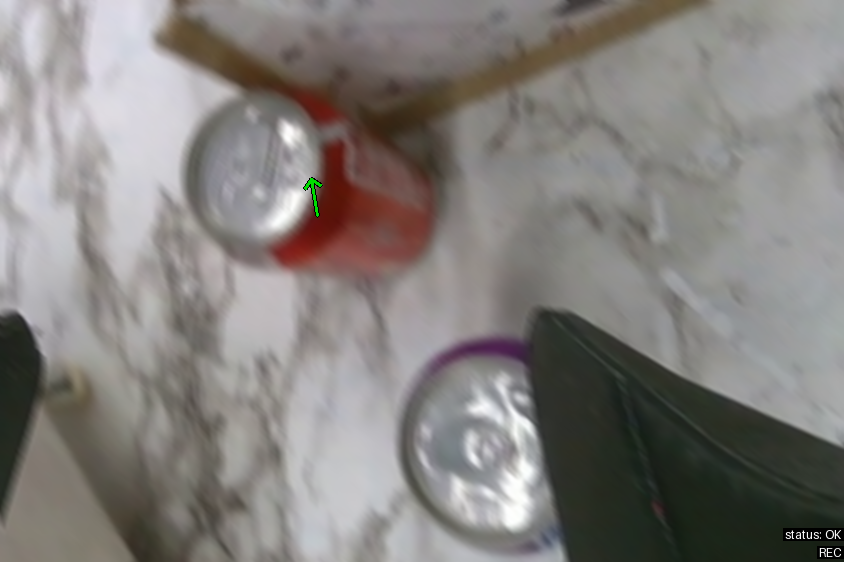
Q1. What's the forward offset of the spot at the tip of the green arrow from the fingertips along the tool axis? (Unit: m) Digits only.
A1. 0.11

